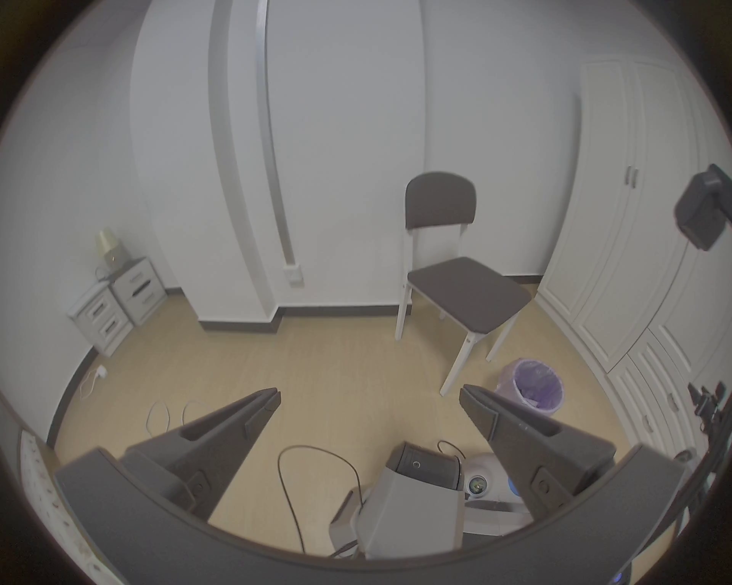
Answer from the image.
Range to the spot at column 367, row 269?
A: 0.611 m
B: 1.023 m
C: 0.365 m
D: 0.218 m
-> B
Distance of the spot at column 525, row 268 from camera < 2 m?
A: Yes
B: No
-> A
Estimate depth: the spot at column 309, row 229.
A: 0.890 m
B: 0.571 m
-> A
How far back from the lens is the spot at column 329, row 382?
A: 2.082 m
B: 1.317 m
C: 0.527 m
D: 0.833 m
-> D
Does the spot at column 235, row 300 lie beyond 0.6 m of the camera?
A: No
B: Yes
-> B
